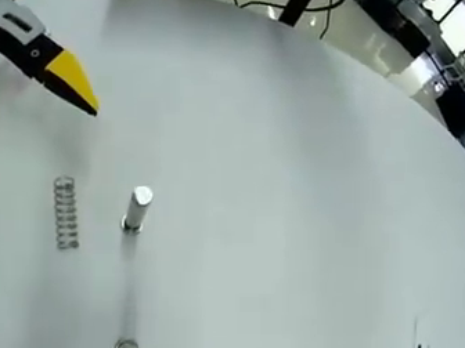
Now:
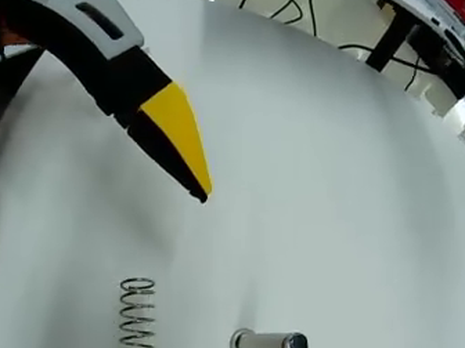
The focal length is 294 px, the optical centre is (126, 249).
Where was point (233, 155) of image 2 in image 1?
[121, 98]
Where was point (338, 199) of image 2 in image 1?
[216, 120]
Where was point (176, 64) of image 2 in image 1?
[83, 41]
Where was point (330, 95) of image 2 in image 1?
[220, 46]
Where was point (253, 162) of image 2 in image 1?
[138, 100]
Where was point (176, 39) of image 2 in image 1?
[85, 21]
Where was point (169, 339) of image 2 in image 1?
[74, 222]
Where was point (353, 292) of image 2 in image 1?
[235, 186]
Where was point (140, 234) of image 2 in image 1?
[51, 156]
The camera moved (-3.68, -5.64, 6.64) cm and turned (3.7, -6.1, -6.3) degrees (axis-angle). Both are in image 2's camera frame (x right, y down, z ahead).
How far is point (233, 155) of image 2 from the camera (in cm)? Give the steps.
In image 1: (121, 98)
Lens distortion: too large to triangulate
Depth by eye ≈ 18.5 cm
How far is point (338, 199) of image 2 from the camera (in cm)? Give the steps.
In image 1: (216, 120)
Lens distortion: too large to triangulate
Depth by eye ≈ 17.7 cm
